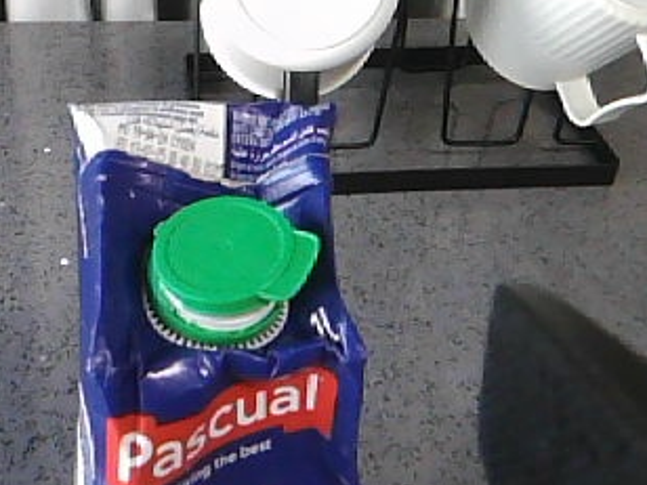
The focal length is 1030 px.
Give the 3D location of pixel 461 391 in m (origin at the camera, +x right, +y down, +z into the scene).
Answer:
(0.057, 0.061, 0.452)

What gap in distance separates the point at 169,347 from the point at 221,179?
0.142ft

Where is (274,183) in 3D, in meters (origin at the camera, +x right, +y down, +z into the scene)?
(-0.011, -0.013, 0.239)

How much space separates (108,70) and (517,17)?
253 millimetres

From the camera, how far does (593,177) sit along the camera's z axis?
0.572 metres

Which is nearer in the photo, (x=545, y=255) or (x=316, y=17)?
(x=316, y=17)

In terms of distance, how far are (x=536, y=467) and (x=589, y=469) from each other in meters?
0.010

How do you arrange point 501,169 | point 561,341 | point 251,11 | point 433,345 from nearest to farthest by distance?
point 561,341, point 251,11, point 433,345, point 501,169

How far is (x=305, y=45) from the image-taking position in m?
0.437

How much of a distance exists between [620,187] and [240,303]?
0.412 metres

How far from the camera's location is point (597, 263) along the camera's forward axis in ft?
1.725

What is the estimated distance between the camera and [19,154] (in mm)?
545

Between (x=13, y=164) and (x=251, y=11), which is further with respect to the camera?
(x=13, y=164)

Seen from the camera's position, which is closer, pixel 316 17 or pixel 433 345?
pixel 316 17

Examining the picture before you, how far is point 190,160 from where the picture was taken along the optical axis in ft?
0.781

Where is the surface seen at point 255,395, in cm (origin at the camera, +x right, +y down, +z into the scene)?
(-1.5, 3.2, 22.2)

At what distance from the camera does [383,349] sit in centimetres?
46.5

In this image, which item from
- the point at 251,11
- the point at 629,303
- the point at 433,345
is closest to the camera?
the point at 251,11

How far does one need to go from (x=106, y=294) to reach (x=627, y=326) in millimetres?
335

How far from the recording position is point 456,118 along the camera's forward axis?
0.608 m

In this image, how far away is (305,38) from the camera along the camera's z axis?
0.437 metres

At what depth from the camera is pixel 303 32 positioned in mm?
437

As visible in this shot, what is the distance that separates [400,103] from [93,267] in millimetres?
419
